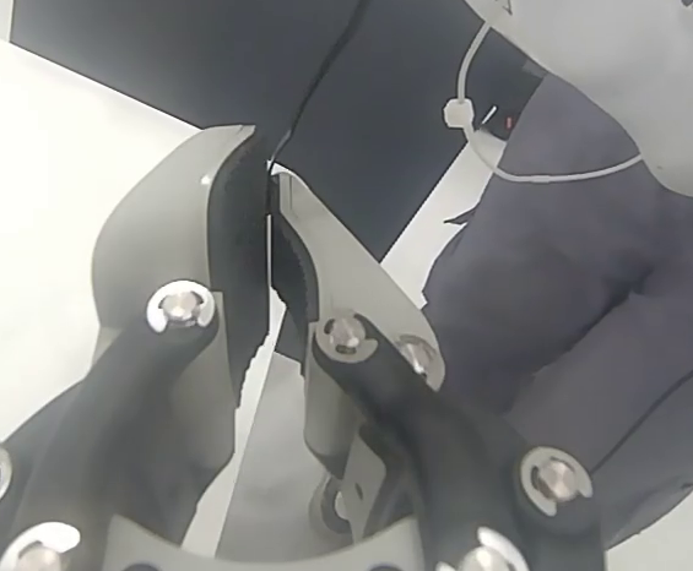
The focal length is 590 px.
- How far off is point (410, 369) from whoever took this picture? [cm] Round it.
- Roughly 9 centimetres.
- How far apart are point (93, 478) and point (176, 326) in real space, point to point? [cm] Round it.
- Best guess: 2 centimetres.
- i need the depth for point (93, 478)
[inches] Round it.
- 3 inches.
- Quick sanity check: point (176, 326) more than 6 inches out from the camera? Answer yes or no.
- no
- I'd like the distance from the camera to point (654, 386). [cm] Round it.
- Its depth is about 60 centimetres.
